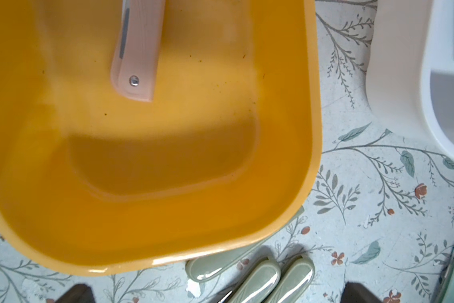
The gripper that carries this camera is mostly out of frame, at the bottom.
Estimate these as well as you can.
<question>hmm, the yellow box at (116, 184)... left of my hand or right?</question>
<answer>left</answer>
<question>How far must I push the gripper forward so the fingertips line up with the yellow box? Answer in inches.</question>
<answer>3.7 inches</answer>
